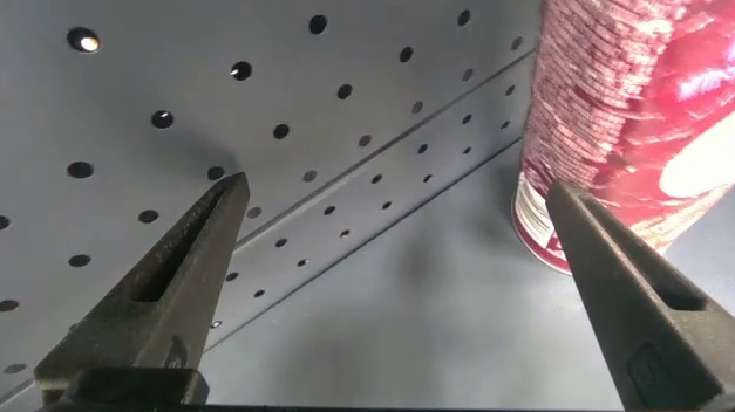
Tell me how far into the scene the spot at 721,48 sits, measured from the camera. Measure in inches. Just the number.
2.9
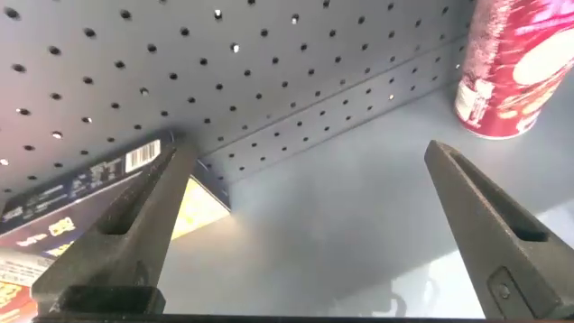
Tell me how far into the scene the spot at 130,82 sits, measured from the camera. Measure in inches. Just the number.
8.3
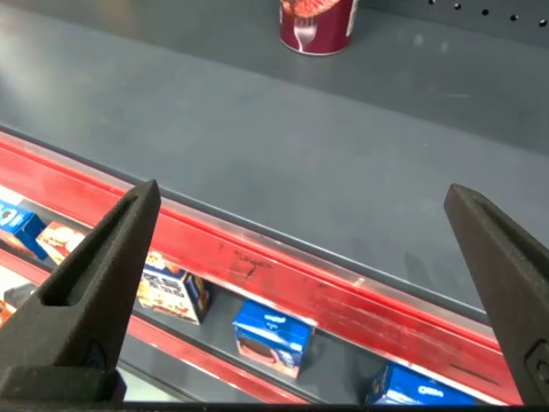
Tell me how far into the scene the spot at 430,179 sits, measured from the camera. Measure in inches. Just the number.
11.2
